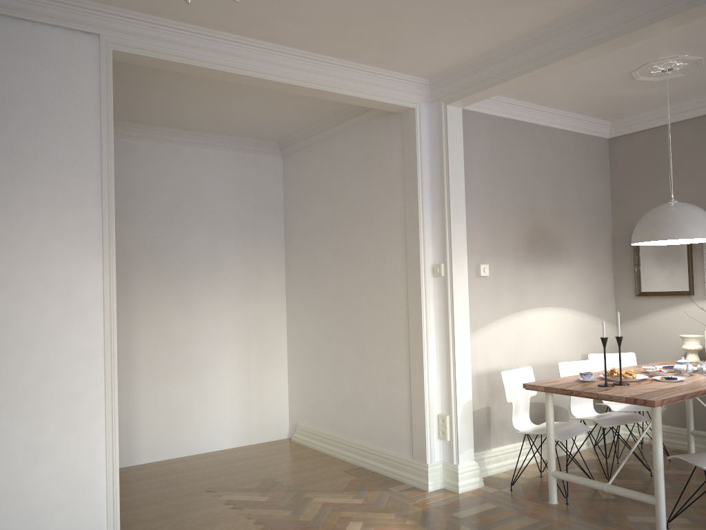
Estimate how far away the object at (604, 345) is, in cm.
365.2
